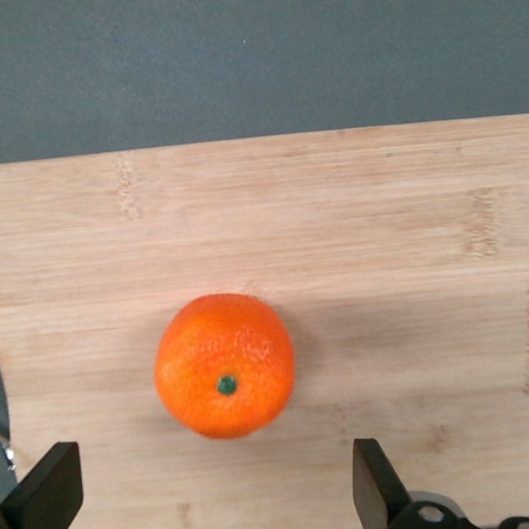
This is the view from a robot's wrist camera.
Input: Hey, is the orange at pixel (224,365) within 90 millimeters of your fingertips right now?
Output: yes
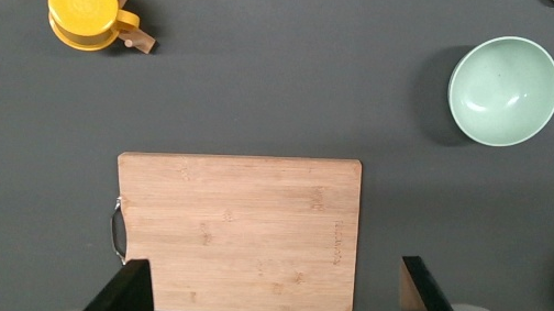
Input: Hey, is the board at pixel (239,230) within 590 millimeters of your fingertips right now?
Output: yes
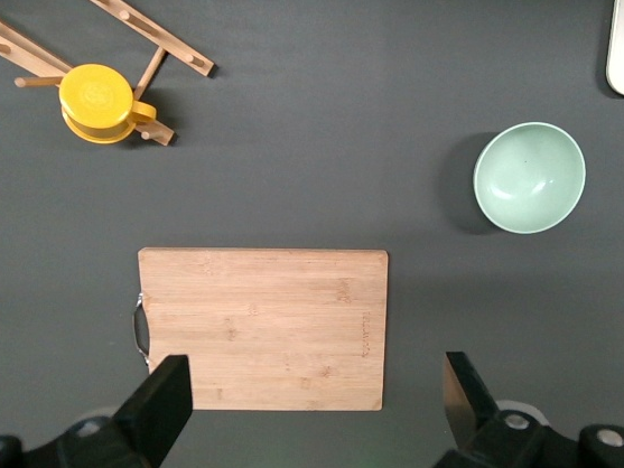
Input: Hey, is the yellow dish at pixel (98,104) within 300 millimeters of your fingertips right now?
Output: no
